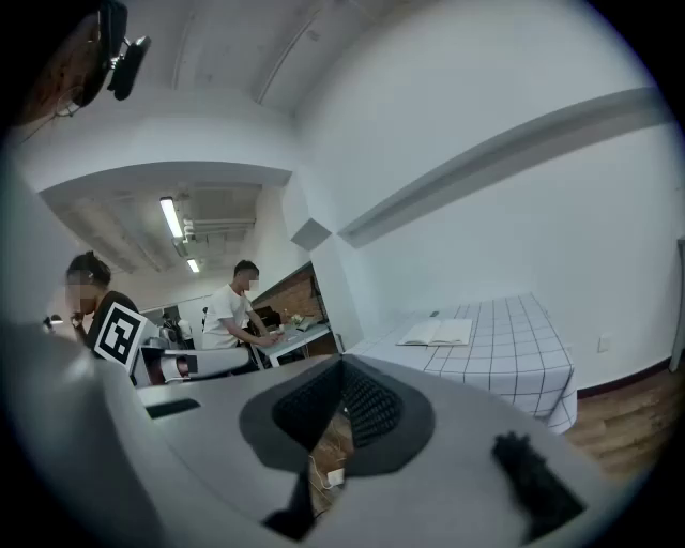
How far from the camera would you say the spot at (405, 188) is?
31.9 in

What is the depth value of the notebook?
22.7 in

